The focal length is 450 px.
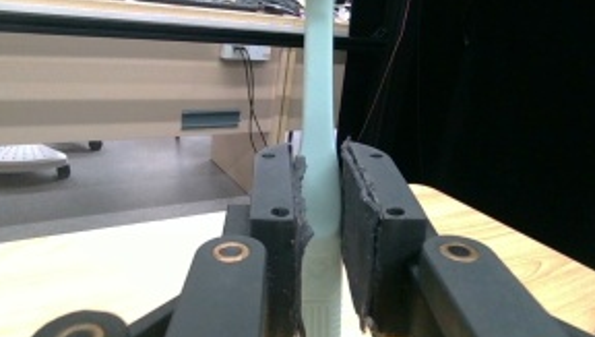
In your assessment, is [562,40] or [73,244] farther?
[562,40]

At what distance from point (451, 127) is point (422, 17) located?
0.354m

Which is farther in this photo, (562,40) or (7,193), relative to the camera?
(7,193)

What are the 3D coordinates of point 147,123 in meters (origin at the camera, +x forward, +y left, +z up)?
(1.387, 0.475, 0.144)

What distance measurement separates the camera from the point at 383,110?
1.434 meters

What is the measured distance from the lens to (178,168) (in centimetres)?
200.2

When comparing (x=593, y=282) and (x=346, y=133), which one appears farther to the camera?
(x=346, y=133)

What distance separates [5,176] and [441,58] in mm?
1650

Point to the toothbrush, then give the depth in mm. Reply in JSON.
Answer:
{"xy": [321, 168], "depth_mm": 105}

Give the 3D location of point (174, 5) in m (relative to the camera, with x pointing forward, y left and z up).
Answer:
(1.385, 0.392, 0.520)

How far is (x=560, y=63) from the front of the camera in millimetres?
1139

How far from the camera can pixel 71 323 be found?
0.057 metres

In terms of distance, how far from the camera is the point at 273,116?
5.325 ft

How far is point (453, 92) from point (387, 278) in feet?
4.777

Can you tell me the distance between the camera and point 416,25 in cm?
135.9

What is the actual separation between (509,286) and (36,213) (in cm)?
167.0

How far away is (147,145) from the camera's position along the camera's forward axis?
87.15 inches

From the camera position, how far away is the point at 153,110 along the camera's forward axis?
138.2 cm
